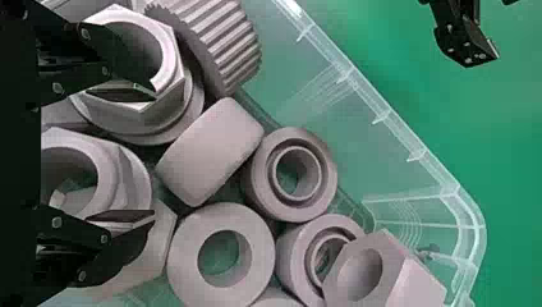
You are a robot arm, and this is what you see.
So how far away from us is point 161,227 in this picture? approx. 9.1 inches
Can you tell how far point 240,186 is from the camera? approx. 12.0 inches
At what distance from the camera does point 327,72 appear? approx. 9.2 inches
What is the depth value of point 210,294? approx. 9.3 inches
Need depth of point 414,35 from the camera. approx. 18.6 inches
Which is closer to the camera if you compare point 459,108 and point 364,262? point 364,262
